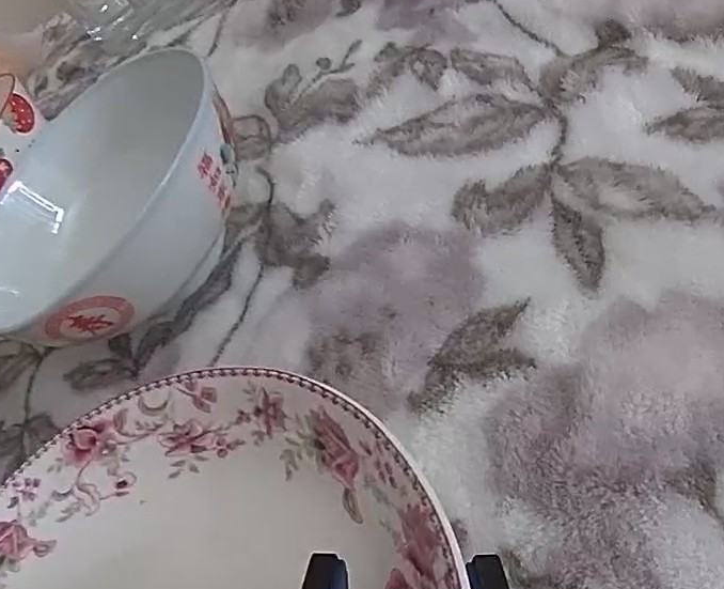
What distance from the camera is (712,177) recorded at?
15.4 centimetres

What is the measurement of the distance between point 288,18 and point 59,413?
20.1 cm

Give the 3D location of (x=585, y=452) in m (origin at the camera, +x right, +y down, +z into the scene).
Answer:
(0.049, 0.034, 0.134)

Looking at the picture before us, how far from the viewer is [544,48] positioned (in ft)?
0.677

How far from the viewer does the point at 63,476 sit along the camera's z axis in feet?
0.600

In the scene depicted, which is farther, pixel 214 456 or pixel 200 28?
pixel 200 28

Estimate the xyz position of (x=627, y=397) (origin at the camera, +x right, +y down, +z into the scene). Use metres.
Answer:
(0.059, 0.022, 0.137)

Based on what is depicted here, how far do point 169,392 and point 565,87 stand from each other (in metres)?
0.150

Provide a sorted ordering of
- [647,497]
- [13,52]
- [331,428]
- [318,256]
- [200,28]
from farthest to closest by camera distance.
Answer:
1. [13,52]
2. [200,28]
3. [318,256]
4. [331,428]
5. [647,497]

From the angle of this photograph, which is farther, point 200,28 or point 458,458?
point 200,28

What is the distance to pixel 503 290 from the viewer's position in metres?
0.166

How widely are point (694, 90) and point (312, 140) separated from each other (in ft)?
0.429

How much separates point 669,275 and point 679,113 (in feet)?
0.183

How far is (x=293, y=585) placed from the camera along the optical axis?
14.6 centimetres

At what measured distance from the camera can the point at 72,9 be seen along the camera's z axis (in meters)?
0.363

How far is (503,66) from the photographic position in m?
0.209

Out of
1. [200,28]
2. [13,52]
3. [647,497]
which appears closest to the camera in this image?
[647,497]

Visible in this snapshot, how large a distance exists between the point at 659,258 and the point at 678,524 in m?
0.065

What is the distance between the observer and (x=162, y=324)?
0.222 m

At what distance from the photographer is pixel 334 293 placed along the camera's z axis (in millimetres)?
191

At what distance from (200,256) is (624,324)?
0.394 feet

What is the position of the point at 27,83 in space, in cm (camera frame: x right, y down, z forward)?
(-26.0, -17.3, 45.0)
